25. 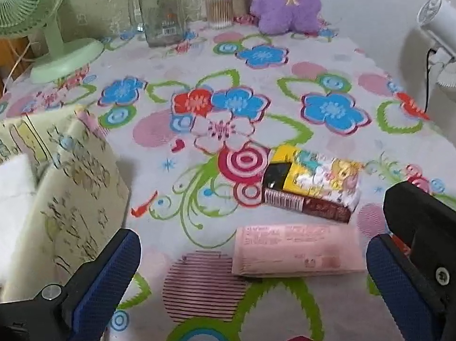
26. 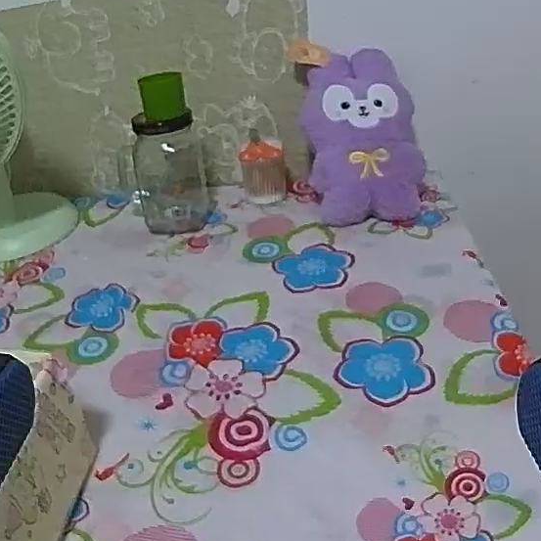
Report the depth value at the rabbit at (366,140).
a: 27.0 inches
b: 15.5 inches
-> a
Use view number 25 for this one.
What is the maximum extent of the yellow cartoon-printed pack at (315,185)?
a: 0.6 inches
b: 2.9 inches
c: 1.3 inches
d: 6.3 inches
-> b
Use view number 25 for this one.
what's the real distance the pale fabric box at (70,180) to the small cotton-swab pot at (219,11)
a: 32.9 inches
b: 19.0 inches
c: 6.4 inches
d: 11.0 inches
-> b
